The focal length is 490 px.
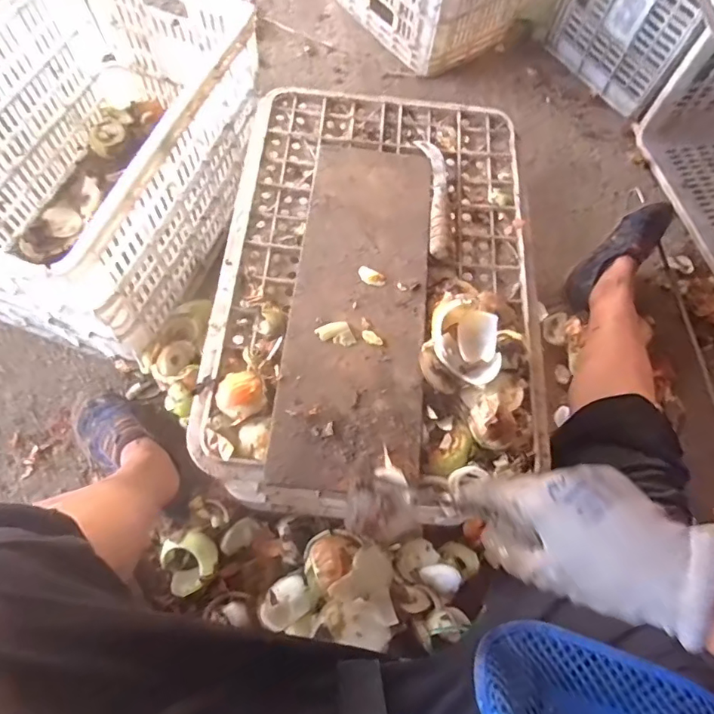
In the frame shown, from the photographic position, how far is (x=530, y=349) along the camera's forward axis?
0.503m

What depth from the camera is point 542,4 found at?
104.9cm

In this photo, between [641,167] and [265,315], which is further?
[641,167]

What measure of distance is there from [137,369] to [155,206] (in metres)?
0.256

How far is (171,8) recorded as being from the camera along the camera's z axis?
0.728 m

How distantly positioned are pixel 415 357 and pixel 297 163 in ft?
0.965

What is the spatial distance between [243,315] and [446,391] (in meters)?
0.220

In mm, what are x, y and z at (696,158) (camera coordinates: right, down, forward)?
(682, -399, 991)

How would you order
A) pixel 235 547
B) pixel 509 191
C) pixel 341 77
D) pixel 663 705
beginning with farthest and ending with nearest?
pixel 341 77 > pixel 235 547 > pixel 509 191 > pixel 663 705

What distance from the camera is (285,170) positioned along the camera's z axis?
0.590m

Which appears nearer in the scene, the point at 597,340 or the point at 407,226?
the point at 407,226

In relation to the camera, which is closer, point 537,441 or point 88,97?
point 537,441

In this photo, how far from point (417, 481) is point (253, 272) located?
0.898 feet

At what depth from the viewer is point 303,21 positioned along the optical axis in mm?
1067

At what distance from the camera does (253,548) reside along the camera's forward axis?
65.6cm

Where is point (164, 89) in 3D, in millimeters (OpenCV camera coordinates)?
(-339, -471, 866)

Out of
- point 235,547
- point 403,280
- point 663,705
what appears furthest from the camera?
point 235,547

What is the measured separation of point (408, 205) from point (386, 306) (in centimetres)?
13.6

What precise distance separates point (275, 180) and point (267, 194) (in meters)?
0.025

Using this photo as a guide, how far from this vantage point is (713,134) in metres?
1.027

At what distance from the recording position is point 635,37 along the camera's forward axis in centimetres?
90.9

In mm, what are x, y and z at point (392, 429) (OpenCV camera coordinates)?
(33, 67, 451)

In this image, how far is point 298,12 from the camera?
1074 millimetres
